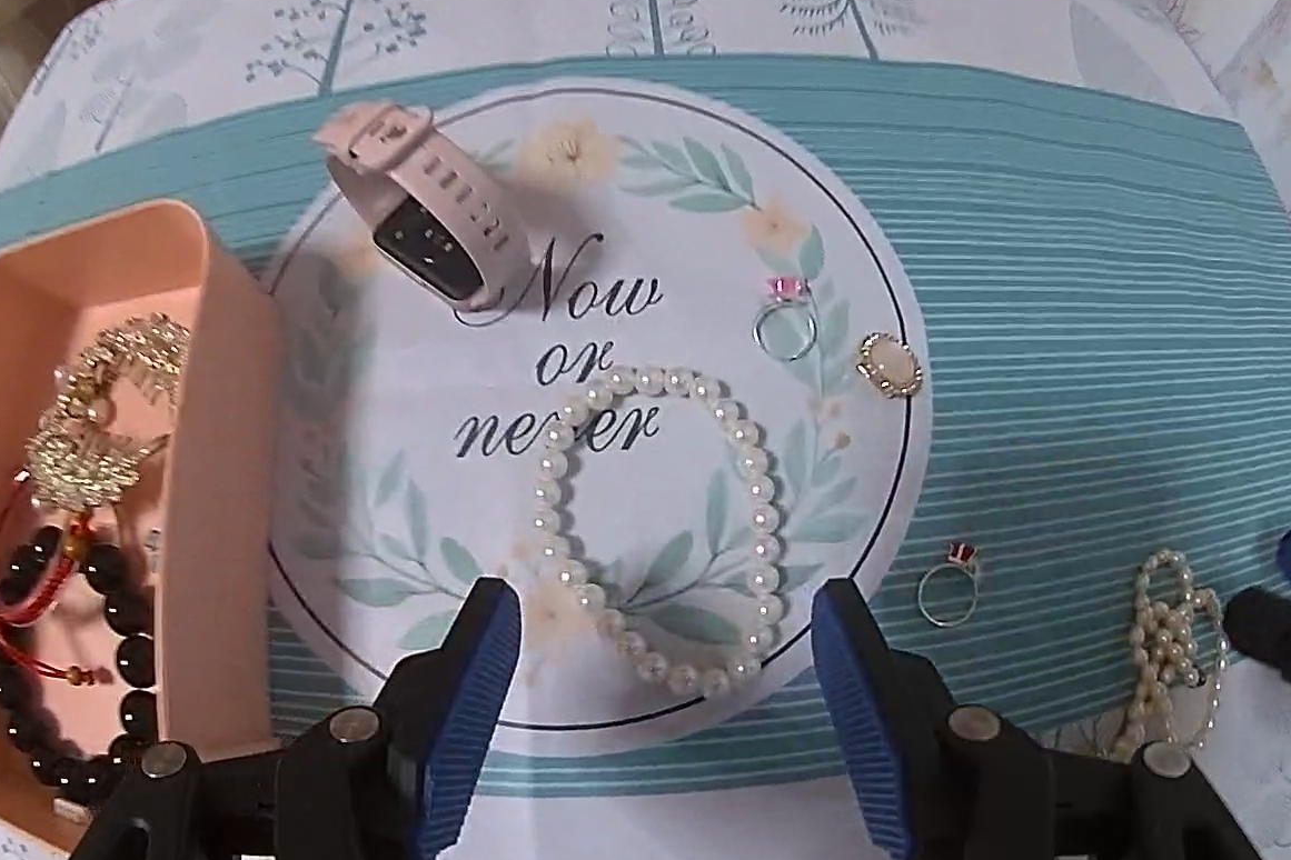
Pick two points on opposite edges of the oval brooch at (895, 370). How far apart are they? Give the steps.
Physical size ≈ 2.2 cm
Edge pixels: (863, 338), (918, 393)
Apparent size = √((918 − 863)² + (393 − 338)²) = 78 px
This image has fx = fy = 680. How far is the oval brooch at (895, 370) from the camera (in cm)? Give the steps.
Distance from the camera = focal length × physical size / apparent size = 680 × 2.2 / 78 = 19.2 cm
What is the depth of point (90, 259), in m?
0.16
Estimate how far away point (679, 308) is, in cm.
18.6
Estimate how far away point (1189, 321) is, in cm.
19.1
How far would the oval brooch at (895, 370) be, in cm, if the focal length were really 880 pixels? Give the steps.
Distance from the camera = focal length × physical size / apparent size = 880 × 2.2 / 78 = 24.8 cm
